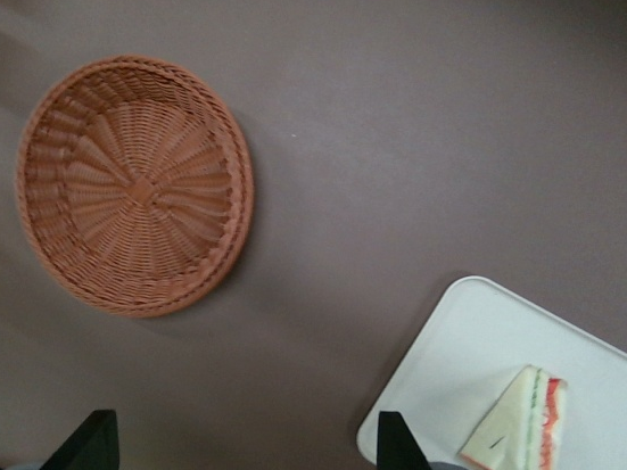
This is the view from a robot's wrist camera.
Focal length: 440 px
the basket weave at (x=135, y=181) separation from fingertips - 0.443 metres
